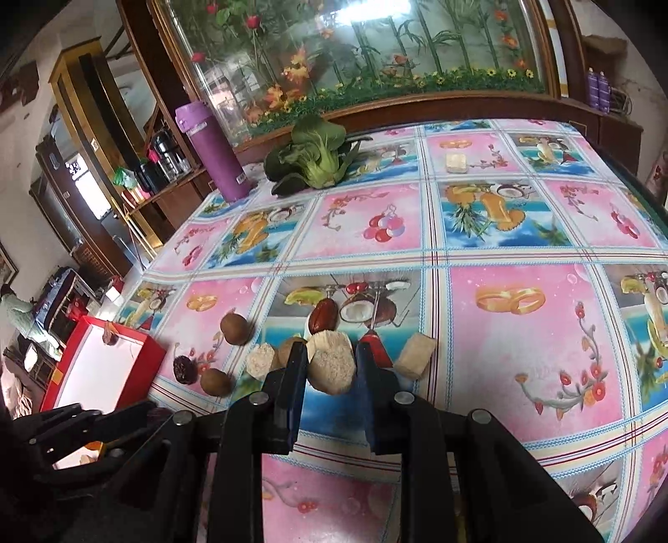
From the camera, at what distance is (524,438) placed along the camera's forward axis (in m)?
0.086

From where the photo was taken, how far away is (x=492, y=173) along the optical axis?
0.830ft

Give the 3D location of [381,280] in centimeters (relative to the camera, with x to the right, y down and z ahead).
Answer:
(3.9, -0.1, 19.5)

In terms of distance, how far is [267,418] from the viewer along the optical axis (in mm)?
73

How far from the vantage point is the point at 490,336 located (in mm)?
134

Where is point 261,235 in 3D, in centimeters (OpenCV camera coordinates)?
(-8.9, -6.0, 31.5)

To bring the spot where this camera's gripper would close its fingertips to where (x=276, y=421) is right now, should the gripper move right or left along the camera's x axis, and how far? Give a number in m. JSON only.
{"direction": "left", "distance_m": 0.018}

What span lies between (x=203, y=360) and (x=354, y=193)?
0.256 m

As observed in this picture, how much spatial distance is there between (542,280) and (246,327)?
0.758 ft

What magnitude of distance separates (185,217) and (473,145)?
1630mm

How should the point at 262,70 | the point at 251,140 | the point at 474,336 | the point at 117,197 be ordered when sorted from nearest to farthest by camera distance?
the point at 474,336, the point at 262,70, the point at 251,140, the point at 117,197

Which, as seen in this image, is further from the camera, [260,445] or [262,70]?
[262,70]

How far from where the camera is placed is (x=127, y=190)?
1.394 meters

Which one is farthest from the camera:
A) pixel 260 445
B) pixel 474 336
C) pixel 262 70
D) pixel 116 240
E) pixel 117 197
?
pixel 116 240

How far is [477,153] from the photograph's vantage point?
29.3 centimetres

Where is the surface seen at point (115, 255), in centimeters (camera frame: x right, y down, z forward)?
(-297.9, -37.3, 261.6)

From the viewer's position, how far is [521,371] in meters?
0.111

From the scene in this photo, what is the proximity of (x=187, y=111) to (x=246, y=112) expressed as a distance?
3.332 feet

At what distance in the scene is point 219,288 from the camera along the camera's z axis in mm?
264

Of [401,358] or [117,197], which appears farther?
[117,197]

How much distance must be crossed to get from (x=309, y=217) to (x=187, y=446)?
0.279m

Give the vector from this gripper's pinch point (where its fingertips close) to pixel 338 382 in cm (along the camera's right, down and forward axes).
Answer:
(0.2, 1.1, -1.4)

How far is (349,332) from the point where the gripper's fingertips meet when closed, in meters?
0.045

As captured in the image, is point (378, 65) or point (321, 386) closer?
point (321, 386)

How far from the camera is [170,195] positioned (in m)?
1.302

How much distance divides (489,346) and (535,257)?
9.2cm

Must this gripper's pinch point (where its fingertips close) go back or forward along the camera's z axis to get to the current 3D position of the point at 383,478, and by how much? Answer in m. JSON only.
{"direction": "back", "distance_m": 0.028}
